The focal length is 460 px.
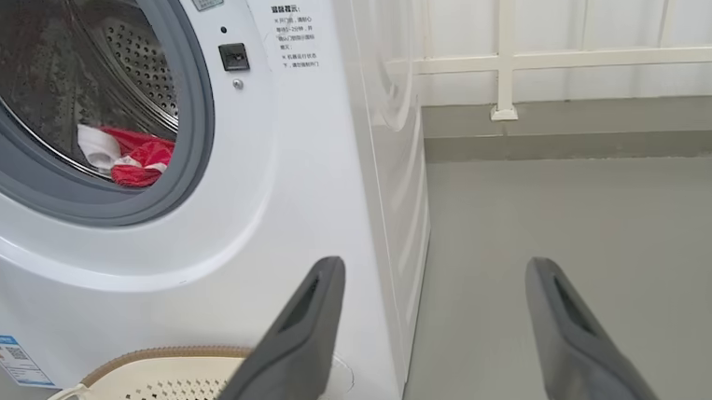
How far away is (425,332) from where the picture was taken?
0.706m

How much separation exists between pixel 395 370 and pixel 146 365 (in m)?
0.298

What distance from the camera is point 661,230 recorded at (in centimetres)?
81.3

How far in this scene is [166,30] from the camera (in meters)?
0.393

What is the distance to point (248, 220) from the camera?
0.481 m

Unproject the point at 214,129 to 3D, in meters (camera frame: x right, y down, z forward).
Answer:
(-0.129, -0.065, 0.441)

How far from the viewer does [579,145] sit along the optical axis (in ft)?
3.692

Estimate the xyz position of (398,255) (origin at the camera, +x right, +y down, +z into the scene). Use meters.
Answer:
(0.052, 0.068, 0.565)

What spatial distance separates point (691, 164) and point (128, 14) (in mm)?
1191

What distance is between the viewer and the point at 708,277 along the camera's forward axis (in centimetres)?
68.7

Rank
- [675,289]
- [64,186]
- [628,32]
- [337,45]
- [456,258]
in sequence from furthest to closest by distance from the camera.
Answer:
[628,32], [456,258], [675,289], [64,186], [337,45]

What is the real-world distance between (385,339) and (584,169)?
0.779 m

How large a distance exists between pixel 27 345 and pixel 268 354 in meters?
0.753

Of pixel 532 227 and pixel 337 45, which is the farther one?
pixel 532 227

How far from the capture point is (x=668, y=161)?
1.024 metres

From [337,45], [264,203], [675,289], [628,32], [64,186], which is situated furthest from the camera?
[628,32]

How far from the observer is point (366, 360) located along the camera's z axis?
54.5 centimetres

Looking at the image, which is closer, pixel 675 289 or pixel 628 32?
pixel 675 289

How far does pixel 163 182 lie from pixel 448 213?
2.058ft

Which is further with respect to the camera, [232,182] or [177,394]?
[177,394]

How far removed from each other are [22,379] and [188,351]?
327 millimetres

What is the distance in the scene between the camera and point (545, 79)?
4.109 feet

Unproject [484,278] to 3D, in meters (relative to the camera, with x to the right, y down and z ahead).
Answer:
(0.221, 0.137, 0.781)
